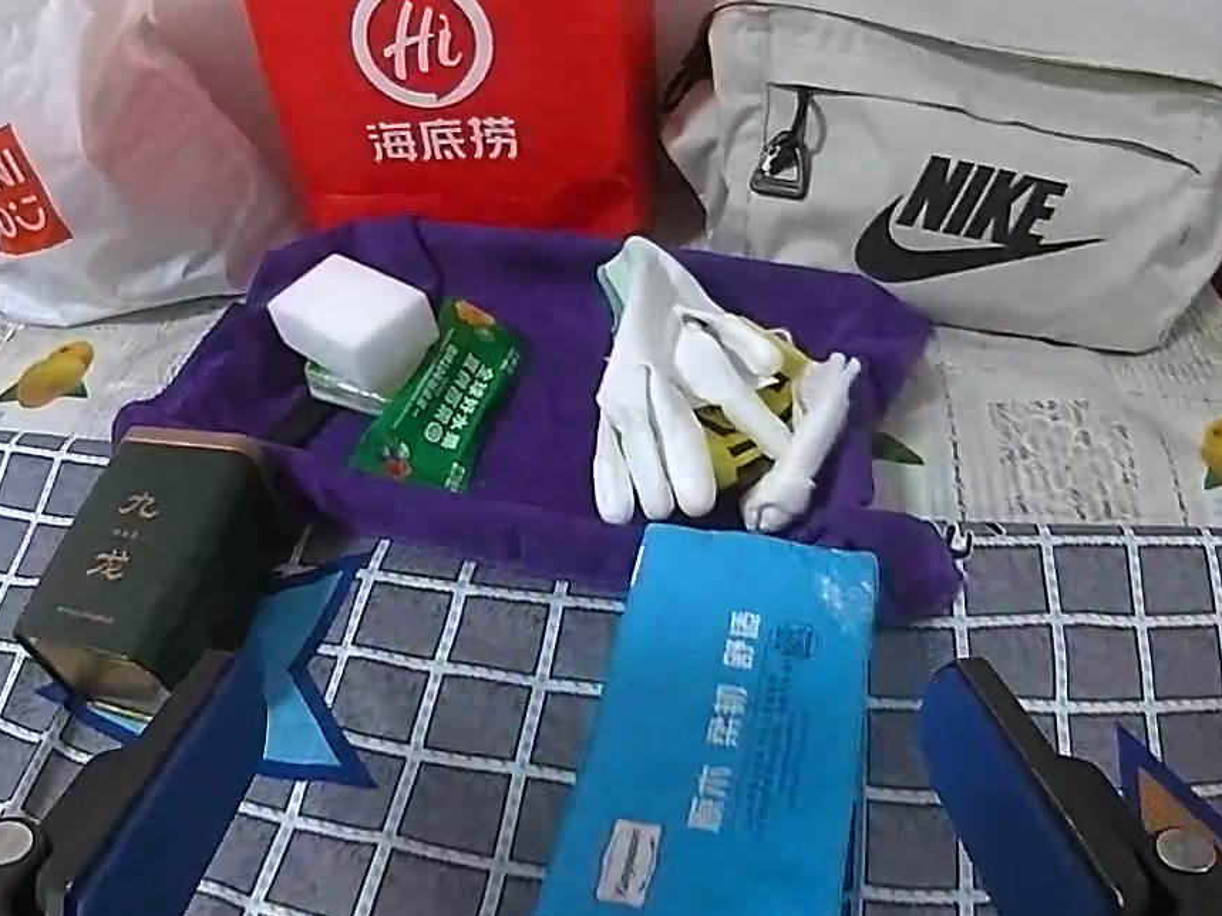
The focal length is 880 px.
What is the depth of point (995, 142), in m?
0.423
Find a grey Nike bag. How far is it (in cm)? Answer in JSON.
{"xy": [999, 150], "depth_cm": 42.3}
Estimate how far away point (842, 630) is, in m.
0.280
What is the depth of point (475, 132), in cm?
49.4
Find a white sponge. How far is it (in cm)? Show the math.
Location: (350, 317)
Edges: (325, 367), (379, 272)
Size in pixels = √((379 − 325)² + (367 − 272)²) = 109 px
Physical size ≈ 5.5 cm
Distance from the camera = focal length × physical size ÷ size in pixels = 880 × 5.5 ÷ 109 = 44.4 cm
